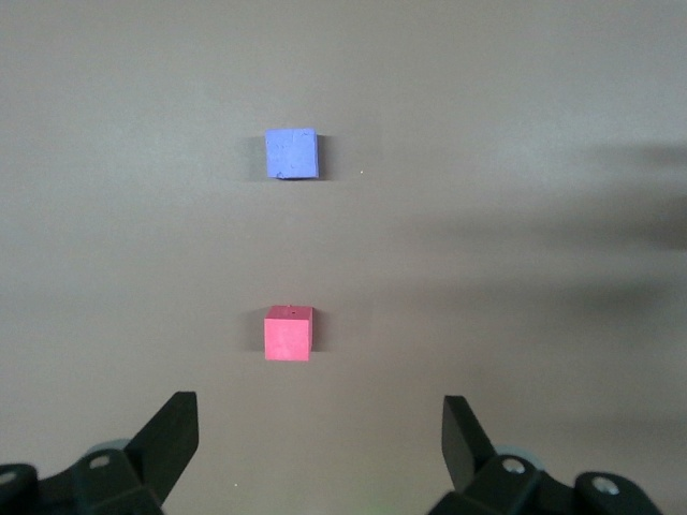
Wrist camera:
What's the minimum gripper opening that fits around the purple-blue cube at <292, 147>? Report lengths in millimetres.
63 mm
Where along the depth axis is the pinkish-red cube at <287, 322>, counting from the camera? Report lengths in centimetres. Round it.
56 cm
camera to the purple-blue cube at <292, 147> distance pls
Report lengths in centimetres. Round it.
52 cm
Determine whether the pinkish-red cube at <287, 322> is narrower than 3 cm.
No
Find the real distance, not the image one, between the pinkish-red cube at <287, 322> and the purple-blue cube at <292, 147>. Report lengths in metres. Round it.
0.23 m
